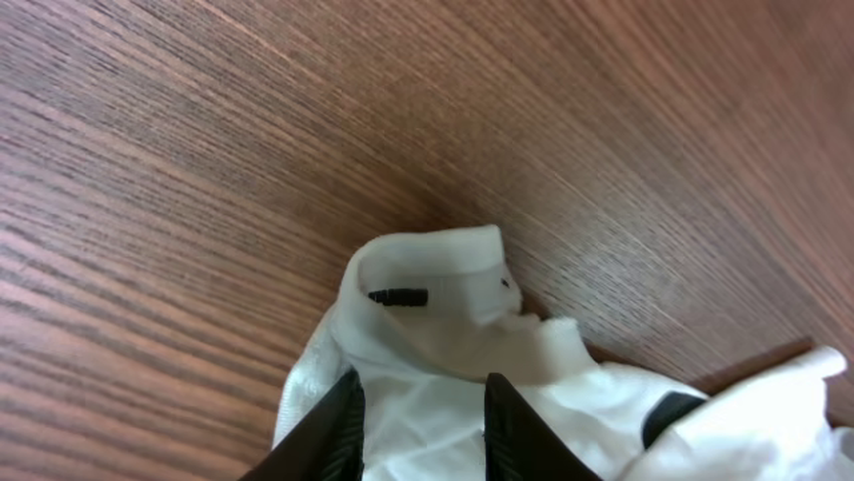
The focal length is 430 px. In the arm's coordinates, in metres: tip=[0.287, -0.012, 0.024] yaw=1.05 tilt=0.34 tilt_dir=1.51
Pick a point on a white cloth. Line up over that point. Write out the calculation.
White cloth: pixel (422, 352)
Going straight down, the gripper lands at: (397, 341)
Gap right in the picture ≈ 0.007 m
Gap up in the picture ≈ -0.005 m
Picture right, in the arm's axes = (cos(yaw), sin(yaw)) = (cos(1.05), sin(1.05)) = (0.498, 0.867)
Picture up, in the arm's axes = (-sin(yaw), cos(yaw)) = (-0.867, 0.498)
Move = gap right · picture right + gap up · picture up = 0.007 · (0.498, 0.867) + (-0.005) · (-0.867, 0.498) = (0.008, 0.004) m
Goal = tip + move = (0.287, -0.012) + (0.008, 0.004) = (0.295, -0.008) m
Distance to move = √(0.008² + 0.004²) = 0.009 m
Already lined up (within 0.02 m)? 0.009 < 0.02, so yes
